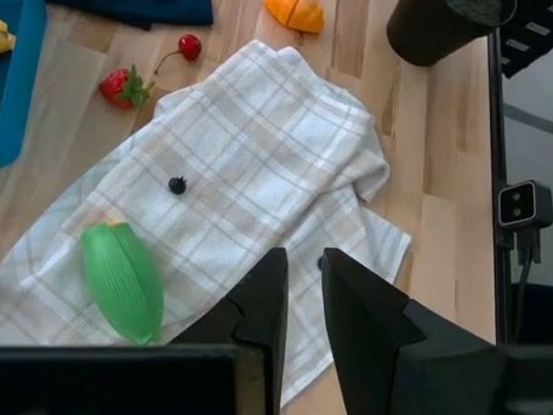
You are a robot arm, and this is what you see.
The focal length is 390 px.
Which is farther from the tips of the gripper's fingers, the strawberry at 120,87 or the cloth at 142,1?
cloth
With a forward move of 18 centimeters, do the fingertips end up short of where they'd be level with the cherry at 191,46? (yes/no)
Yes
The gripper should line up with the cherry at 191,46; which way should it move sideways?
left
